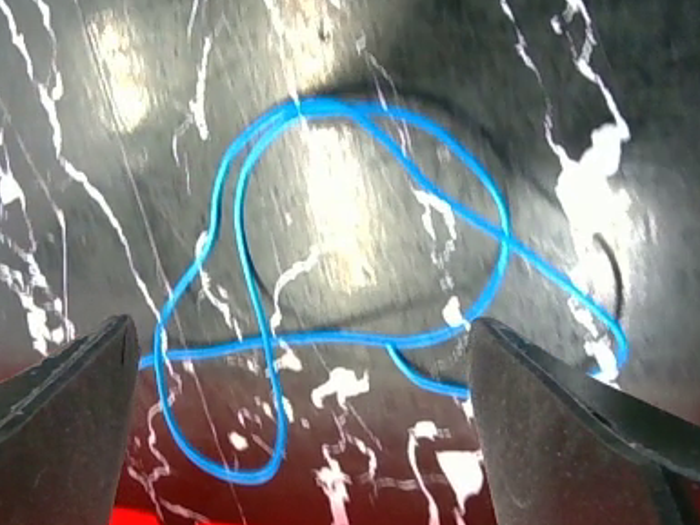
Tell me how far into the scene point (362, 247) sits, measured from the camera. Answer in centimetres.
The depth is 19.8 cm.
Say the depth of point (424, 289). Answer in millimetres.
I'd estimate 200 mm.
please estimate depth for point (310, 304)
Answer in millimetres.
214 mm from the camera.
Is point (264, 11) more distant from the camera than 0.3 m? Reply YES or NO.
NO
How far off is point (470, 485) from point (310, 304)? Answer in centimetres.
About 8.2 cm, straight-line.
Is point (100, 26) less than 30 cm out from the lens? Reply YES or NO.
YES
